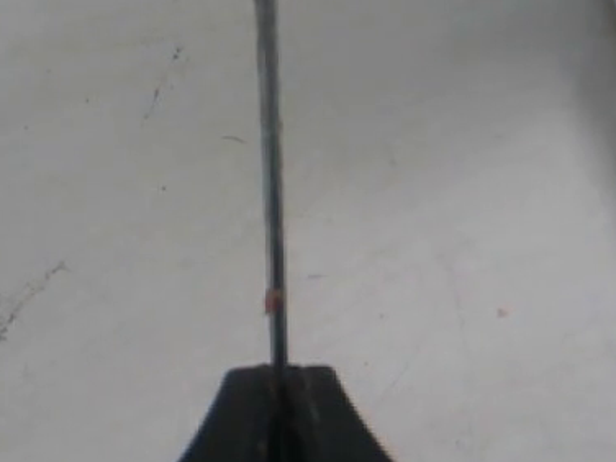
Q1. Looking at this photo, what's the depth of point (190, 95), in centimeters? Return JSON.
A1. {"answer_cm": 23.1}

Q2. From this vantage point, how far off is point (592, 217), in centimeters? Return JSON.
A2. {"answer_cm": 23.4}

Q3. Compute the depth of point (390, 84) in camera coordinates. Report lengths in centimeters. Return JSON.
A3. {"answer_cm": 23.3}

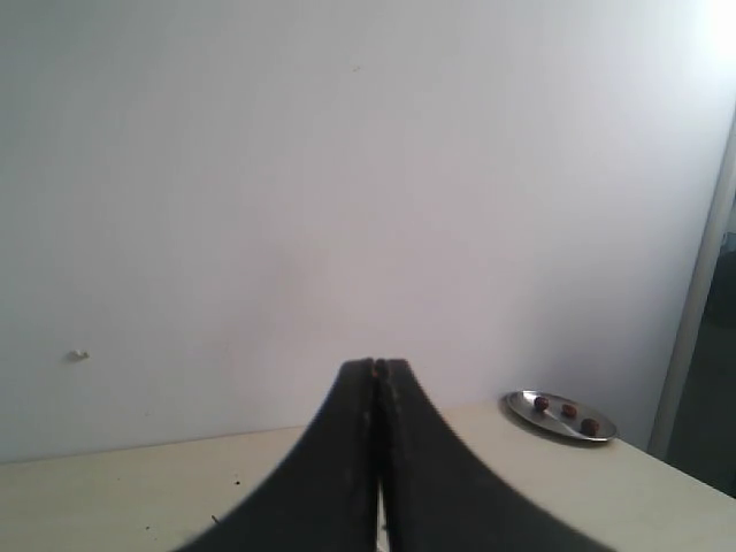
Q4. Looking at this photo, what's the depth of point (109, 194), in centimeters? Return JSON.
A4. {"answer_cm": 61.0}

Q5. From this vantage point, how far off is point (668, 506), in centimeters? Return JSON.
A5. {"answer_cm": 67.8}

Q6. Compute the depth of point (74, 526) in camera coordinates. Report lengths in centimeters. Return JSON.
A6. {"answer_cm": 55.3}

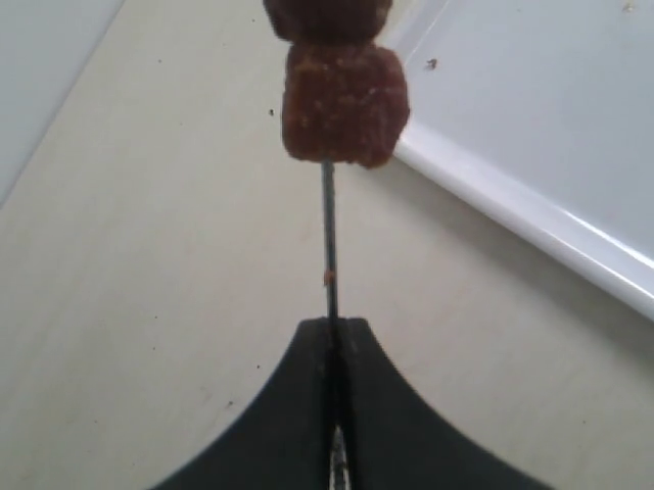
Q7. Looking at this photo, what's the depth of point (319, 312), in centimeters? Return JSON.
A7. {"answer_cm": 22.7}

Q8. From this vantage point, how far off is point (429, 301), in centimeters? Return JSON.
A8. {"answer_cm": 20.6}

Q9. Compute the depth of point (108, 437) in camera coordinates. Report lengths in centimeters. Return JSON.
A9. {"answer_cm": 26.3}

